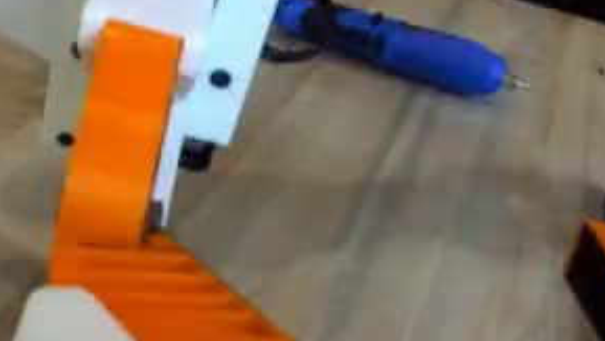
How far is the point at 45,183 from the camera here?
1.523ft

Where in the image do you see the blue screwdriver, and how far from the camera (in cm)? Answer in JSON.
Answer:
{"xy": [386, 40], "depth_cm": 68.2}

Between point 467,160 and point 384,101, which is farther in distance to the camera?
point 384,101

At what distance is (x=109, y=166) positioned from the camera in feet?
0.548

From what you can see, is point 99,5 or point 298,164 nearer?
point 99,5

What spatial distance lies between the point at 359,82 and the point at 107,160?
0.518 meters

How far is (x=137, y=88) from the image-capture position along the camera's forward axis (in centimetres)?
17.4

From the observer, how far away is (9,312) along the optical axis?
36.9 centimetres

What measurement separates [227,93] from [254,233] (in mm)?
215

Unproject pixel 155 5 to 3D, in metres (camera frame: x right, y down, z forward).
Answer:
(-0.038, -0.043, 0.197)

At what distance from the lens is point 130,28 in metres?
0.181

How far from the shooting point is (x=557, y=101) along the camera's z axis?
0.717m

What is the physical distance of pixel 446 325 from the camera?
434mm

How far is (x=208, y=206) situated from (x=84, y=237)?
0.316 metres

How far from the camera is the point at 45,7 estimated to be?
10.71 inches

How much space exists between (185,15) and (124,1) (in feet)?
0.052

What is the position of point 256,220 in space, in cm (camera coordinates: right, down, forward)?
(-2.9, 3.1, 47.6)
